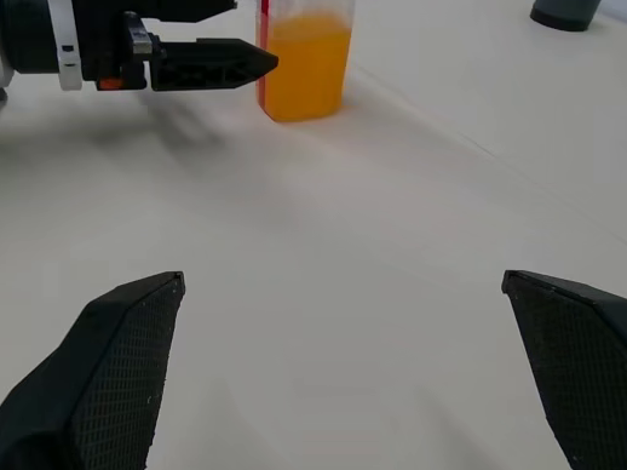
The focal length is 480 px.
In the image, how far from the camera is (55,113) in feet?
1.00

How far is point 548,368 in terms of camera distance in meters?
0.09

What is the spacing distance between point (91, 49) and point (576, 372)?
0.873ft

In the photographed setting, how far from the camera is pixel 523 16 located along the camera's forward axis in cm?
56.8

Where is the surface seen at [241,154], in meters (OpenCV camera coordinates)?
(-0.045, -0.050, 0.298)

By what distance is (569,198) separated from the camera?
298mm

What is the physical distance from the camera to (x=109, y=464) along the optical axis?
6.4 centimetres

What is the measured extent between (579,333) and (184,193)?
0.720 ft

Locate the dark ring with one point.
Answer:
(567,5)

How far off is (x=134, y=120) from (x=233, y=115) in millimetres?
66

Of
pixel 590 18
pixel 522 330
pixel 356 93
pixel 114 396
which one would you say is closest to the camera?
pixel 114 396

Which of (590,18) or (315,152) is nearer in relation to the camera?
(315,152)

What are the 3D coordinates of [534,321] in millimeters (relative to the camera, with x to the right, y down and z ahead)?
(42, 17, 92)

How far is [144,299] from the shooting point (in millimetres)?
79

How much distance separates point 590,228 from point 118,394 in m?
0.28

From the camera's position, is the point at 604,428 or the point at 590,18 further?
the point at 590,18

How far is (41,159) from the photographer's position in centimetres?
26.6

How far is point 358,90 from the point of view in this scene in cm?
38.0
